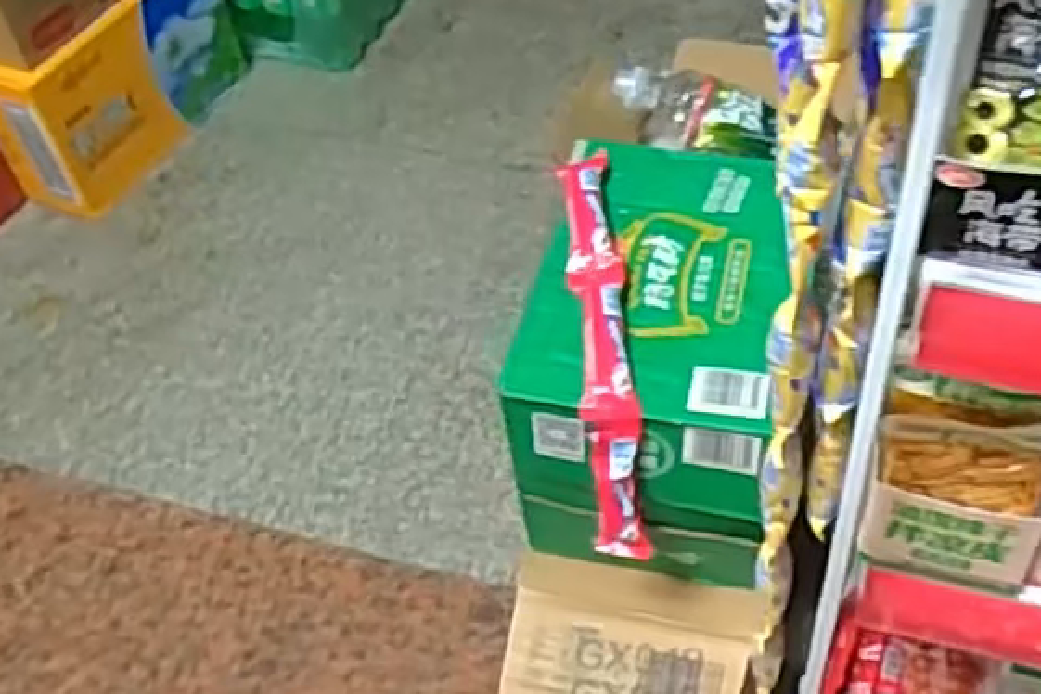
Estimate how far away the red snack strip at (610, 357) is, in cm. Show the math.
Endpoints: (584, 155), (623, 559)
True size ≈ 28.9 cm
Size in pixels = √((623 - 584)² + (559 - 155)²) = 406 px
Focal length ≈ 1130 px
Depth = focal length · true size / size in pixels = 1130 · 28.9 / 406 = 80.4 cm
